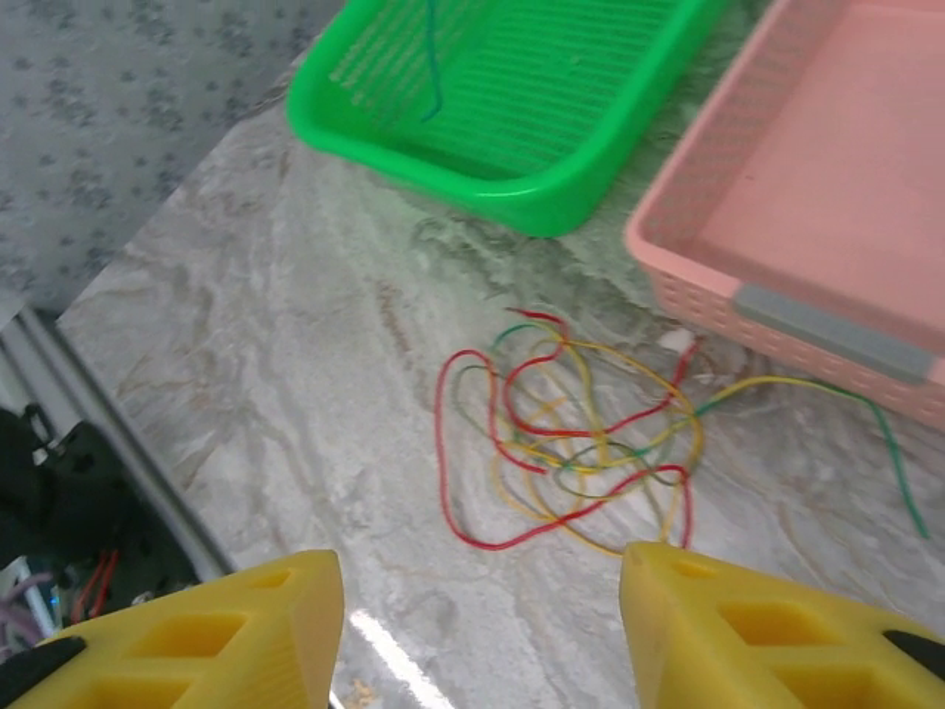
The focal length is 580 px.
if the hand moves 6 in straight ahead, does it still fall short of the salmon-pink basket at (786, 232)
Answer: yes
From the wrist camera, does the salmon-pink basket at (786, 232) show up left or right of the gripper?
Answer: It's right for the salmon-pink basket at (786, 232).
